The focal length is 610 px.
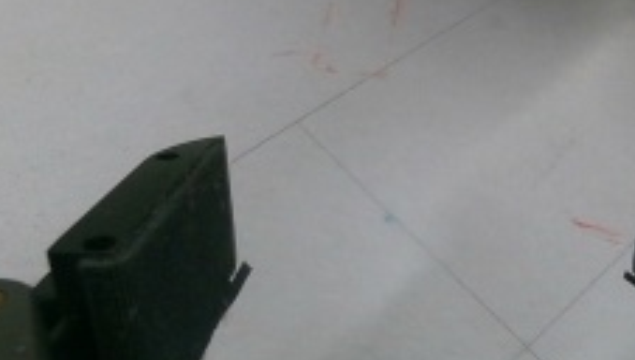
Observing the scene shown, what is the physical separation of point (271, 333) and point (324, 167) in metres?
0.05

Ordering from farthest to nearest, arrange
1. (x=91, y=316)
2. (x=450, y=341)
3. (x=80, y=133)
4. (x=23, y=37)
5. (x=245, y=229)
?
(x=23, y=37), (x=80, y=133), (x=245, y=229), (x=450, y=341), (x=91, y=316)

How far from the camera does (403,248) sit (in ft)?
0.53

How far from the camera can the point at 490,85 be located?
0.631 feet

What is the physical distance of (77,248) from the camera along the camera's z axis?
0.08m

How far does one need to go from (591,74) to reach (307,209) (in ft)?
0.34

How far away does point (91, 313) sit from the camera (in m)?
0.08

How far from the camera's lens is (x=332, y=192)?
17.1 cm

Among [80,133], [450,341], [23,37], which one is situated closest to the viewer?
[450,341]

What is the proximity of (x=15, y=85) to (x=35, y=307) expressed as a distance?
0.14 metres

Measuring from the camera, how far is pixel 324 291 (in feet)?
0.51

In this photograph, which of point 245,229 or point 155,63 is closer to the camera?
point 245,229

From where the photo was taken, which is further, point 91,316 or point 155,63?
point 155,63

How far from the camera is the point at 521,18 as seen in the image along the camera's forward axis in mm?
210

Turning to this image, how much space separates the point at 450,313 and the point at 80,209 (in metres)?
0.10

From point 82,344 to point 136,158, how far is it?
0.11 m

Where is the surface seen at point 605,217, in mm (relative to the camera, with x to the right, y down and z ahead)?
(81, 10, 162)

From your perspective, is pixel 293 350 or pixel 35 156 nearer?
pixel 293 350

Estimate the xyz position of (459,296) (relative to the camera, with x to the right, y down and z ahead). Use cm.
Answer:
(3.6, 3.0, 15.1)

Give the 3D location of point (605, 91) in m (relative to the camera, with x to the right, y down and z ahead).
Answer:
(0.093, -0.029, 0.190)

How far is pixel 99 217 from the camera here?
84mm

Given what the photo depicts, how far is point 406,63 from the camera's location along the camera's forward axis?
0.20 metres

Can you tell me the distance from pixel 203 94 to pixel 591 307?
0.13m
